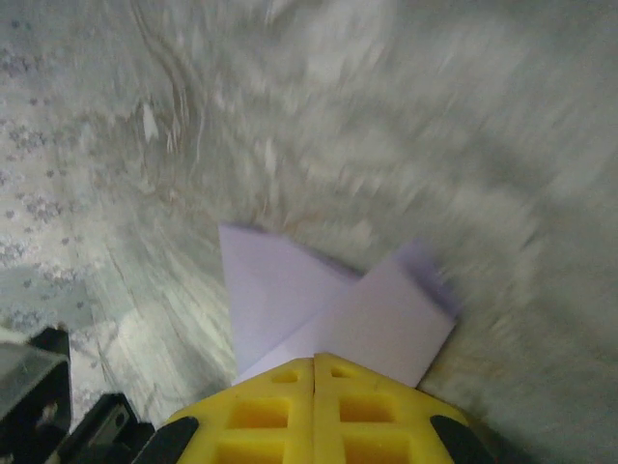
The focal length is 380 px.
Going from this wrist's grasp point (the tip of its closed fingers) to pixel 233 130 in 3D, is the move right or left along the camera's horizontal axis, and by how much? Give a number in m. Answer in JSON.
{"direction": "left", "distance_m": 0.024}

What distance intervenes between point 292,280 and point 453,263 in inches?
1.93

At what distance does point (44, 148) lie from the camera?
610 millimetres

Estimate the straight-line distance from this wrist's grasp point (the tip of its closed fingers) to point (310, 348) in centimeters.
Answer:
0.7

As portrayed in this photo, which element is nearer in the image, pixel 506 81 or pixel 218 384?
pixel 506 81

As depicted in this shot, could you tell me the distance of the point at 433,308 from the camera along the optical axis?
0.219ft

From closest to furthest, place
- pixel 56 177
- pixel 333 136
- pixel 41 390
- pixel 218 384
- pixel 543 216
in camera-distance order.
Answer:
pixel 543 216 < pixel 333 136 < pixel 41 390 < pixel 218 384 < pixel 56 177

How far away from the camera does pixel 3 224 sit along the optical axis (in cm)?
58.3

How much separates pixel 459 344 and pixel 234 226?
0.082 meters

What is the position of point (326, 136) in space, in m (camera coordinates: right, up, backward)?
(0.004, 0.020, -0.080)

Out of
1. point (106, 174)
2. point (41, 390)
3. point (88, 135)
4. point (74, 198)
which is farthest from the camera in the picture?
point (74, 198)

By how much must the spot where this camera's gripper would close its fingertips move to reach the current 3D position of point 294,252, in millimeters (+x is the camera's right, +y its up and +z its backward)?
(-5, 30, -5)

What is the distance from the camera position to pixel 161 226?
0.636 feet

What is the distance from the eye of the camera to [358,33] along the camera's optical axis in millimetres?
68

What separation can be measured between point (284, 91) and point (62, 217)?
2.235 ft

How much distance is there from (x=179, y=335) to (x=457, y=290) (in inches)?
7.21

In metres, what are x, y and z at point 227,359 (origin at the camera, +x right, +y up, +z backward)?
(-0.034, -0.053, -0.156)

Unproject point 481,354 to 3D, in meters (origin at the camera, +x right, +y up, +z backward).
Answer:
(0.028, -0.020, -0.061)

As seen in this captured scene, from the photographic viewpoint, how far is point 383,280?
0.243ft

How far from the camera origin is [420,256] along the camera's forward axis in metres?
0.067

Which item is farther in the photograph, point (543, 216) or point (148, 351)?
point (148, 351)

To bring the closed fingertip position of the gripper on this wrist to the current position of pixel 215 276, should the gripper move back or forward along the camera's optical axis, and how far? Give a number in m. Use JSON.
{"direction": "forward", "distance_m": 0.054}

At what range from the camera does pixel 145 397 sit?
0.356 metres

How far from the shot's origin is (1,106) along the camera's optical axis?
0.574 meters

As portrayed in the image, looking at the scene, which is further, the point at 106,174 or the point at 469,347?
the point at 106,174

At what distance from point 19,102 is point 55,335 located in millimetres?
625

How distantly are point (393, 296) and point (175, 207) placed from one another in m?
0.125
